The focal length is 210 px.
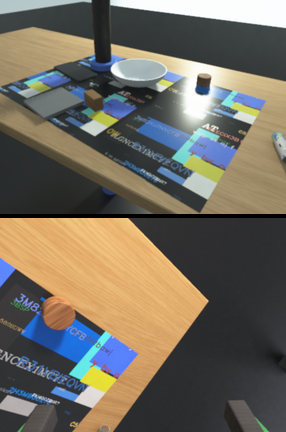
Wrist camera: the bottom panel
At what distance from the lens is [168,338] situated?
438 mm

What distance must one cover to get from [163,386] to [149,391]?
0.112 meters

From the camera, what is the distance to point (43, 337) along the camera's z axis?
0.317 metres

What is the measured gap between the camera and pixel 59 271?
292mm

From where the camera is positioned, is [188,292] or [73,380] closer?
[73,380]

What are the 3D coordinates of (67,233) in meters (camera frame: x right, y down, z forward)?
(-0.098, -0.119, 0.278)

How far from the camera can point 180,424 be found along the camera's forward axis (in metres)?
1.743

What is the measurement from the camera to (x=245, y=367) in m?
1.867

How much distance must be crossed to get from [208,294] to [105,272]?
1.098 metres

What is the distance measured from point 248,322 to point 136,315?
58.42 inches

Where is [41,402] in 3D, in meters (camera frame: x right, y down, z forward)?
(-0.170, 0.131, 0.359)

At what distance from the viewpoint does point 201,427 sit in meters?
1.924

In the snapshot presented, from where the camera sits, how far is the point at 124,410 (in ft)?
1.516

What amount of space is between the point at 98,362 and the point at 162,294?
16.6cm

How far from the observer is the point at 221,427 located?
6.974 feet

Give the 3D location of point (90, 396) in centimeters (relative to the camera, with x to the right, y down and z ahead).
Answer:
(-9.7, 13.4, 40.3)

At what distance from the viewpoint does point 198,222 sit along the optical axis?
3.535ft

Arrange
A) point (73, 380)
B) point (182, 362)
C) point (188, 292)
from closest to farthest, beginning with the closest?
point (73, 380)
point (188, 292)
point (182, 362)

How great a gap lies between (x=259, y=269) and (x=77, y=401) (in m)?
1.474

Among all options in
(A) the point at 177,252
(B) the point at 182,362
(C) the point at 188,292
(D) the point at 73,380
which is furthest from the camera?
(B) the point at 182,362

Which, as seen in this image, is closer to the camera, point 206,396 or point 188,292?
point 188,292

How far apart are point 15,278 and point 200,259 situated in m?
1.064
